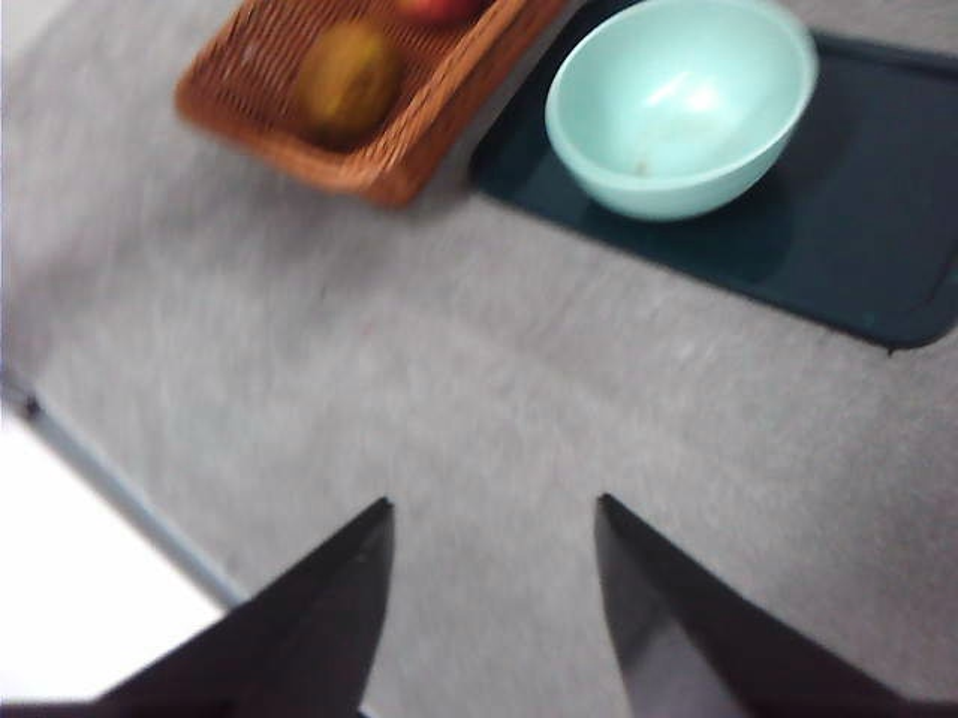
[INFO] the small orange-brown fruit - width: 8.0 centimeters
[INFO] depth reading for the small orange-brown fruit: 41.1 centimeters
